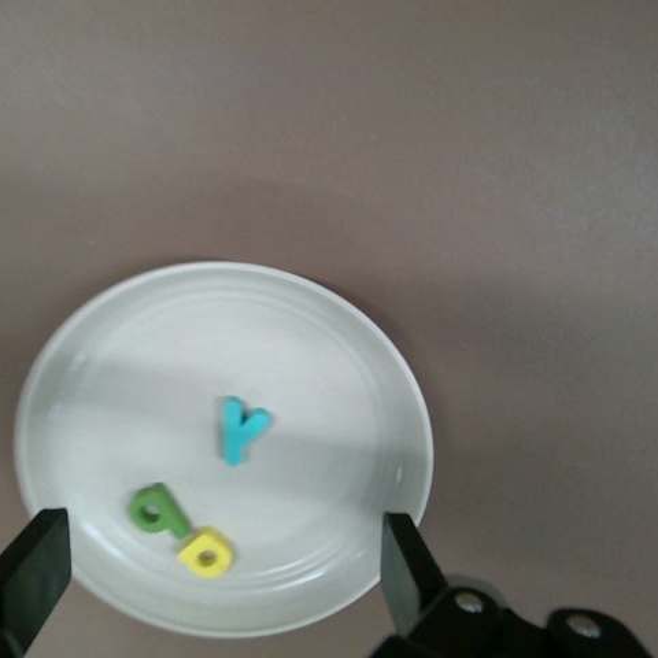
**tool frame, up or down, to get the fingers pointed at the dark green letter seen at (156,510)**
Shift down.

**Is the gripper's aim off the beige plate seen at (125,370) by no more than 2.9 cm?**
nope

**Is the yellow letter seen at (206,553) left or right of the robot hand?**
left

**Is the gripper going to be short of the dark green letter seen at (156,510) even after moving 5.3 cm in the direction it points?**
yep

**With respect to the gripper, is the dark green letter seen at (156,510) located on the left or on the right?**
My answer: left.

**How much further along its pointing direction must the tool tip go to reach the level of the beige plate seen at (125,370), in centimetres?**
Looks like 10.2 cm.

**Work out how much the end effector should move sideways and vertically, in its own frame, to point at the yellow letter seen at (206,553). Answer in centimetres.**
You'd move 2.0 cm to the left and 7.6 cm down.

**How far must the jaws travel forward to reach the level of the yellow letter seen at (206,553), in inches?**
4.7 in ahead.

